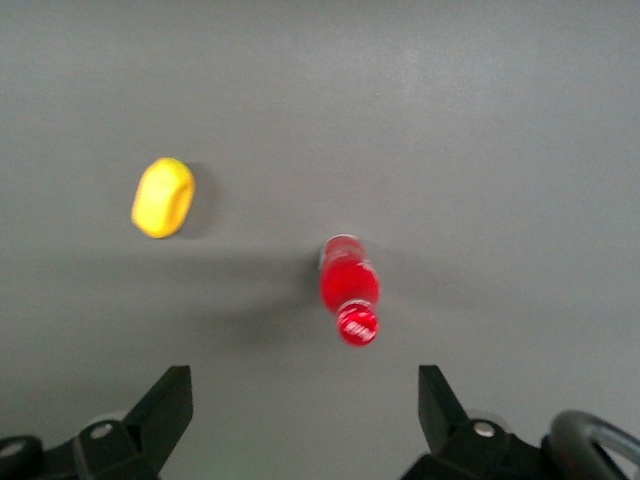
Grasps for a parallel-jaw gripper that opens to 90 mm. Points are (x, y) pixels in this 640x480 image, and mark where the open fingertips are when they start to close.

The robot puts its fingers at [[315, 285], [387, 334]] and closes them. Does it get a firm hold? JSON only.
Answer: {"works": true}

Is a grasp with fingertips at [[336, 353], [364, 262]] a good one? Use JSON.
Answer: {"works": true}

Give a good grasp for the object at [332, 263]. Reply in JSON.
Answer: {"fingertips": [[317, 311], [386, 288]]}

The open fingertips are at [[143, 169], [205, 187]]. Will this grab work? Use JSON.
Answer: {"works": true}

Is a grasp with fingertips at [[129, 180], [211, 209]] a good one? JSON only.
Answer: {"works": true}

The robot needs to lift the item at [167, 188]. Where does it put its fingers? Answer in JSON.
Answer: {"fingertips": [[125, 190], [210, 212]]}

